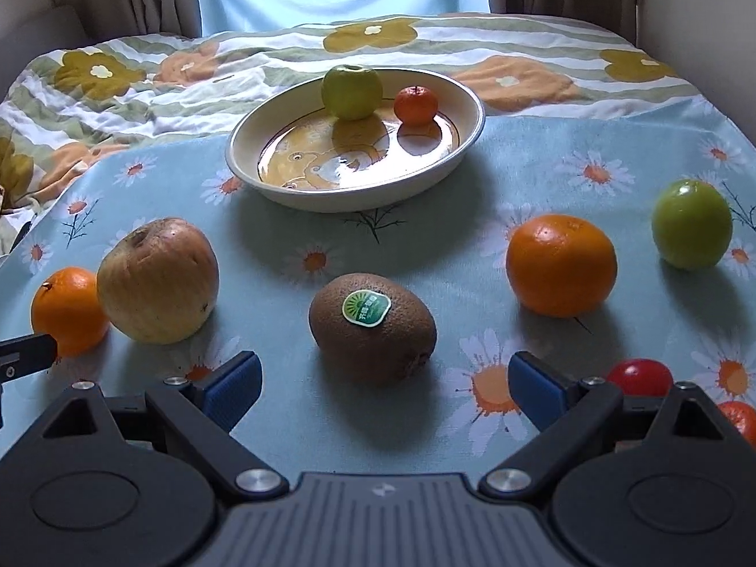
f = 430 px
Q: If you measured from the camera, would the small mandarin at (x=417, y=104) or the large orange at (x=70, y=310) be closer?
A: Pretty sure it's the large orange.
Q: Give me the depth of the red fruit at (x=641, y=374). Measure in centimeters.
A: Roughly 15.6 cm.
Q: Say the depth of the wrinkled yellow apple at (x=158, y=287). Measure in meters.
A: About 0.192 m.
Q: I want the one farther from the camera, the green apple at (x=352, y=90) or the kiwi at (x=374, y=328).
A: the green apple
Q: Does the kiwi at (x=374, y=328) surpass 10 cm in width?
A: no
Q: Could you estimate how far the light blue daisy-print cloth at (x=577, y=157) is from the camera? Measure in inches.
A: Its depth is about 12.0 in.
